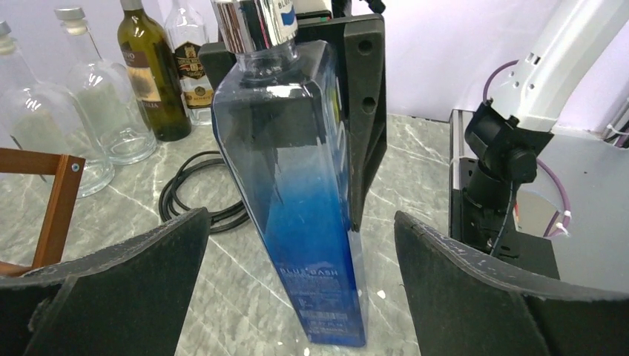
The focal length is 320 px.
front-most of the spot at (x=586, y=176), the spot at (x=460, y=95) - the spot at (x=586, y=176)
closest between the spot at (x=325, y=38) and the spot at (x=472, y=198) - the spot at (x=325, y=38)
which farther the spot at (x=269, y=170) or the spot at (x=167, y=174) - the spot at (x=167, y=174)
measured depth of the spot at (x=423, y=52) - 25.3 inches
